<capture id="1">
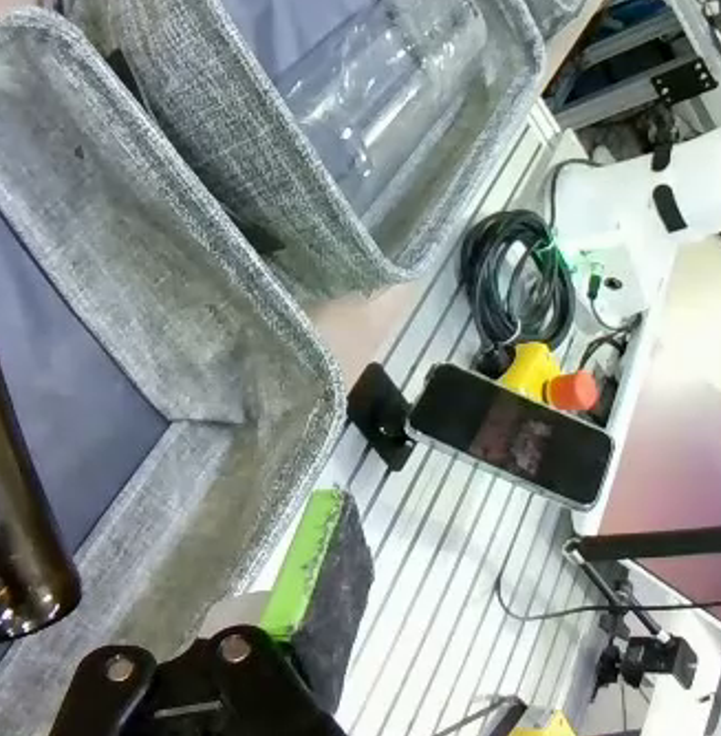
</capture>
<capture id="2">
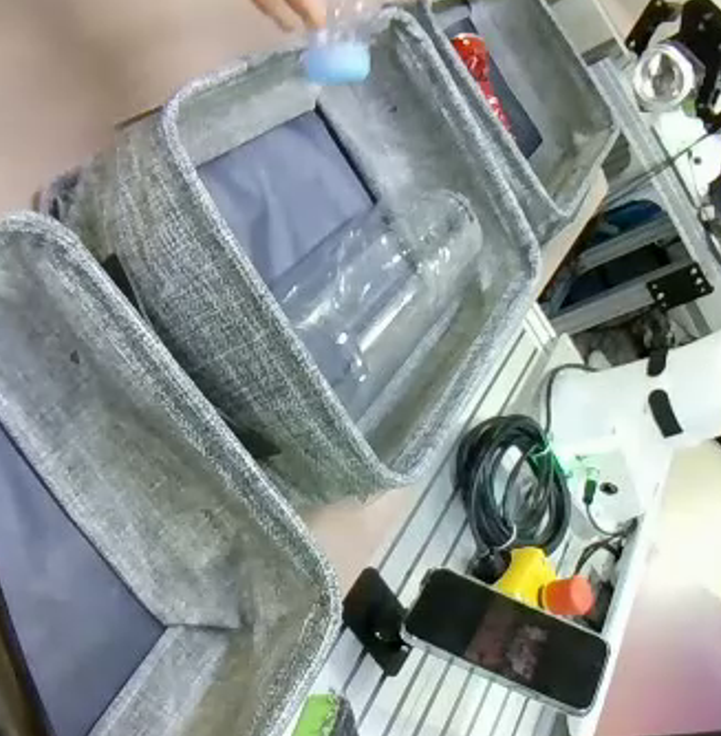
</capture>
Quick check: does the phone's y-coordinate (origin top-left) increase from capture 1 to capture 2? Yes.
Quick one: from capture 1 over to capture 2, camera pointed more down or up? Up.
